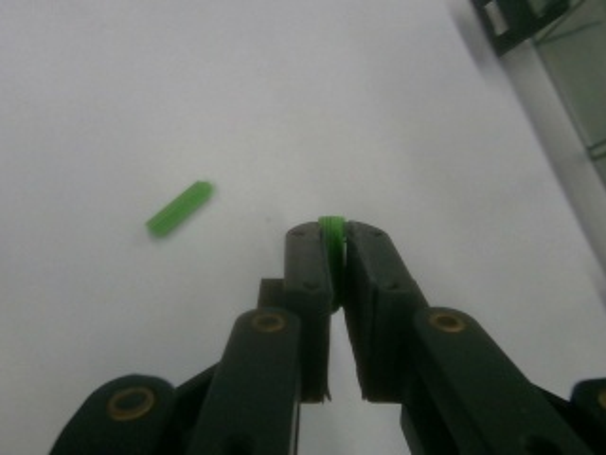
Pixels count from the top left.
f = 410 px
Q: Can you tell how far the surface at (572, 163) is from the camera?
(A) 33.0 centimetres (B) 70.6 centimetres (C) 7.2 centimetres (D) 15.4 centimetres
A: D
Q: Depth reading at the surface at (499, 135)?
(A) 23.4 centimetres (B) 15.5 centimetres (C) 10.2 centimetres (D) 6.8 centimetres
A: B
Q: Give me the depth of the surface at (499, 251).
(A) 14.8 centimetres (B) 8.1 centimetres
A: A
